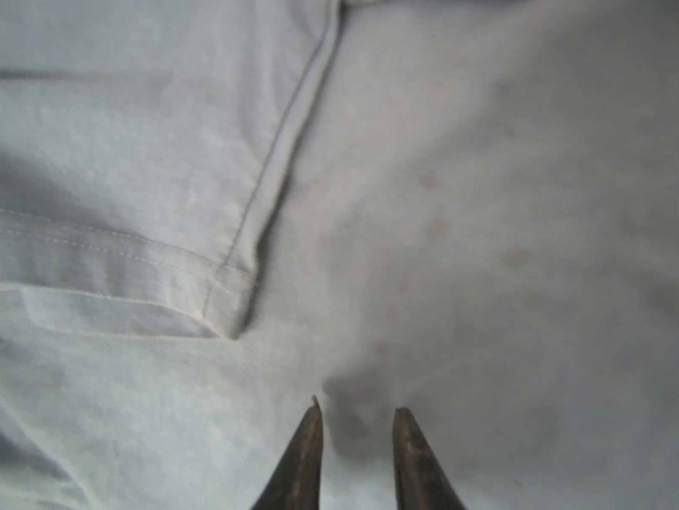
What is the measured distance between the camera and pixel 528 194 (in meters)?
0.09

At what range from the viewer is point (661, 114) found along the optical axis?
0.268 feet

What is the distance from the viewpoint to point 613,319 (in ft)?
0.28

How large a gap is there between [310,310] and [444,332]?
4.7 cm

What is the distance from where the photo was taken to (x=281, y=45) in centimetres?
9.7

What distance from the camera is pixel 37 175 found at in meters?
0.12

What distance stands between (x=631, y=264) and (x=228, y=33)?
0.489 ft

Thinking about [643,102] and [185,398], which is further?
[185,398]

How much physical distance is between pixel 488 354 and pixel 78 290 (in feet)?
0.50

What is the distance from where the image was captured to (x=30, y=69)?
0.11 m

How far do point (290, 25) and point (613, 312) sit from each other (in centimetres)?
13.7

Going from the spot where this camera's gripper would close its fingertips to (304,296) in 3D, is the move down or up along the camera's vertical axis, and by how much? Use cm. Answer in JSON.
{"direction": "up", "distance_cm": 3.7}

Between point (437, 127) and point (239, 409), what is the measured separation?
117mm

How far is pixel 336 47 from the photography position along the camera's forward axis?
95 mm

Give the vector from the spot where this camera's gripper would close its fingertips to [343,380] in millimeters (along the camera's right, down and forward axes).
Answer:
(-3, -9, 8)

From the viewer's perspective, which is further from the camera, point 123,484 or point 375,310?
point 123,484

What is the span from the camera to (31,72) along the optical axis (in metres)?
0.11

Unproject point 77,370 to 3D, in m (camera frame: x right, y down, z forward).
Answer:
(-0.103, 0.042, 0.118)

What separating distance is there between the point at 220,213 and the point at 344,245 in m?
0.04

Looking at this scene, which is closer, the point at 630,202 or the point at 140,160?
the point at 630,202

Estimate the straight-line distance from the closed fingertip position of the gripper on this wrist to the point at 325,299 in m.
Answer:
0.04

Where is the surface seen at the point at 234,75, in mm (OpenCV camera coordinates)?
(-36, -57, 100)

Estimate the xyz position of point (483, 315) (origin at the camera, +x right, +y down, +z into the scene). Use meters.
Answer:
(0.048, 0.019, 0.093)

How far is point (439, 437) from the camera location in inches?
3.84

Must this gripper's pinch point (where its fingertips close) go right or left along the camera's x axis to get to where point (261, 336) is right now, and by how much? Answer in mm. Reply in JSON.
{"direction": "left", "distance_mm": 32}
